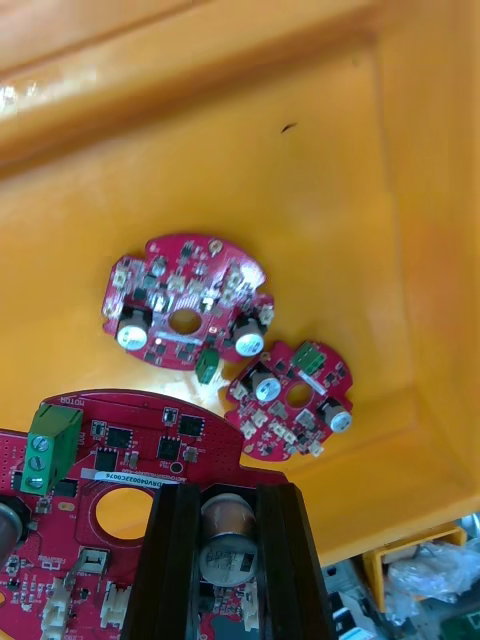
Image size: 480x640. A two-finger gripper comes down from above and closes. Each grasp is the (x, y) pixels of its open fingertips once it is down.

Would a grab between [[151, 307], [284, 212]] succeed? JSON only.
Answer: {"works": false, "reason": "finger_hits_object"}

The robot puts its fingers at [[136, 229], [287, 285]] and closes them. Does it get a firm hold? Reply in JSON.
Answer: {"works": true}

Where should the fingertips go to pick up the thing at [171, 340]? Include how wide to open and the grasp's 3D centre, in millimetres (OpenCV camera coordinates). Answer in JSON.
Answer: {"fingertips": [[136, 230], [286, 288]], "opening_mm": 89, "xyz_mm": [-8, -27, 213]}

